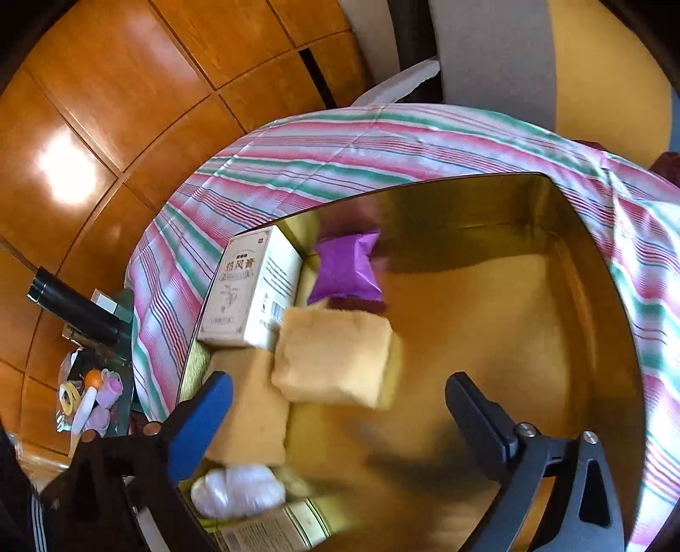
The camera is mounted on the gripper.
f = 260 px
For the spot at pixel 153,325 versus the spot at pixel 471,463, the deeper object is the spot at pixel 153,325.
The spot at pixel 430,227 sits 201 millimeters from the camera.
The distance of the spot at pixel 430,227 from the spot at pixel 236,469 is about 233 millimeters.
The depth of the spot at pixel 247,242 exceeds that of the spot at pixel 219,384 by 108 millimeters.
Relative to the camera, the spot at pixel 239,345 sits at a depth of 169 millimeters.
